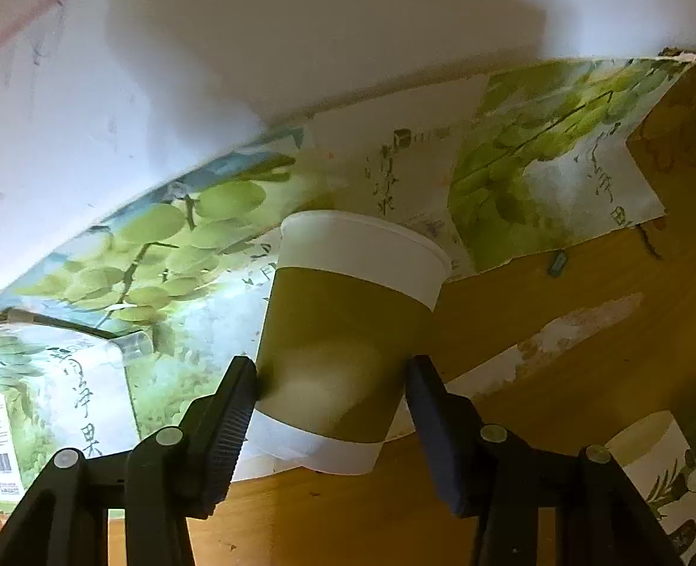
What is the depth value of the point at (443, 97), in inches?
4.1
What is the depth value of the point at (603, 137), in inches?
7.0
What is the depth value of the point at (90, 252), in inches?
4.4
What is the depth value of the point at (584, 422), in inches?
6.3
